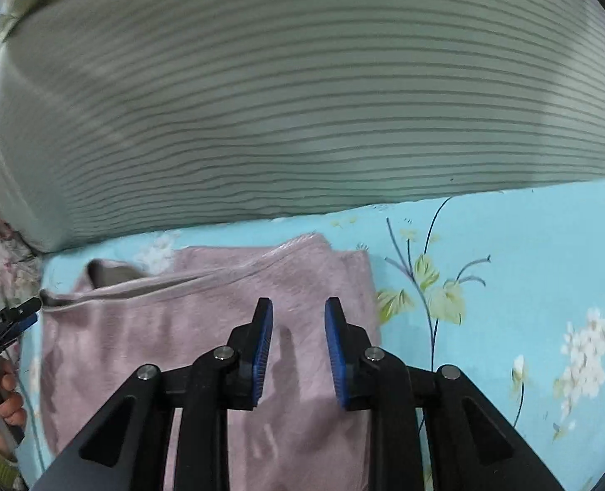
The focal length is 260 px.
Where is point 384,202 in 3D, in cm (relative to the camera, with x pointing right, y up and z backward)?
(6.8, 3.5, -20.4)

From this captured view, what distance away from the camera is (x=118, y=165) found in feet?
0.541

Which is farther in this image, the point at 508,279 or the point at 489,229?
the point at 489,229

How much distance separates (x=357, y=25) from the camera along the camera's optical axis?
0.300 feet

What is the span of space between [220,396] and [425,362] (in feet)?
0.407

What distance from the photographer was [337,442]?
9.5 centimetres

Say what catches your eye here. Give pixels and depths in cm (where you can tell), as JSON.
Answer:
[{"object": "large grey-green striped pillow", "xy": [300, 111]}, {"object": "sweater", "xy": [154, 340], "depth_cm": 16.6}]

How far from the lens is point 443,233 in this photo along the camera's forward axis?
6.81 inches

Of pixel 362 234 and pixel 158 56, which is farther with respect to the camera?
pixel 362 234

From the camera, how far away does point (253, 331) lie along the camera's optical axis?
0.301ft

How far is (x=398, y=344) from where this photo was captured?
5.58 inches

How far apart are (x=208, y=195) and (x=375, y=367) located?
7.27 inches

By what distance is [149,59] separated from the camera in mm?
96

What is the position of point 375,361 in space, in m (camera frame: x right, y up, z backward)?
(0.023, -0.036, -0.072)

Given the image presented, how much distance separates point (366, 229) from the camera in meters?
0.193

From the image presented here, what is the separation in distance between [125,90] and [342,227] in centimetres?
18.8

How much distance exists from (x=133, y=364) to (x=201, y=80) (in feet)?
0.685
